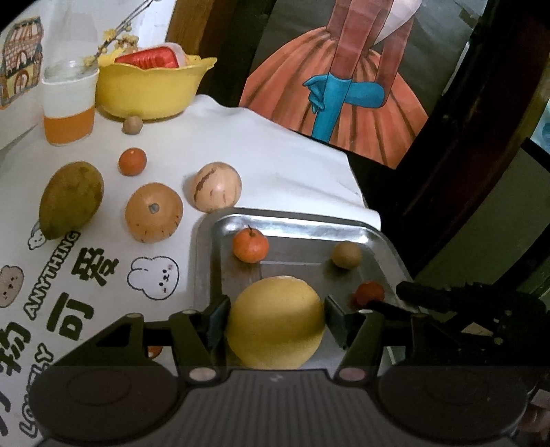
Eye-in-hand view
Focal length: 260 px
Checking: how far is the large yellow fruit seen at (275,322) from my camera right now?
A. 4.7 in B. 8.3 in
A
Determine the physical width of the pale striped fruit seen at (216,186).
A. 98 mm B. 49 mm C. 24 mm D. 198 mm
B
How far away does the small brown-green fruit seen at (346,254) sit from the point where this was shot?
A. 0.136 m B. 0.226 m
B
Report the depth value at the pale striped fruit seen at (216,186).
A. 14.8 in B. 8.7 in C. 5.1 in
B
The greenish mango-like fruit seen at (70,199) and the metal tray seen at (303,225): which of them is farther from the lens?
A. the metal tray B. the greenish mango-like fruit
A
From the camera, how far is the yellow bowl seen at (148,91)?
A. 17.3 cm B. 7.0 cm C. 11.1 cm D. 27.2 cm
D
